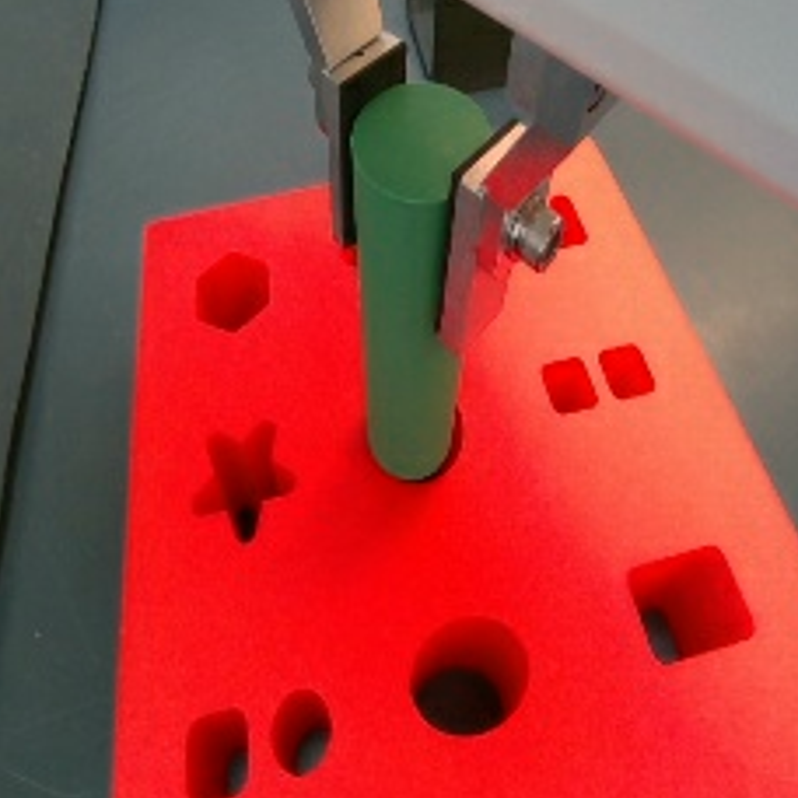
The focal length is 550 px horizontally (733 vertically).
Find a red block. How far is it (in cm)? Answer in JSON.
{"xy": [607, 603], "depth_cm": 17.8}
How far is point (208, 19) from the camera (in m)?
0.441
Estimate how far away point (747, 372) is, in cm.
27.9
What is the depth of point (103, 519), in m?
0.249
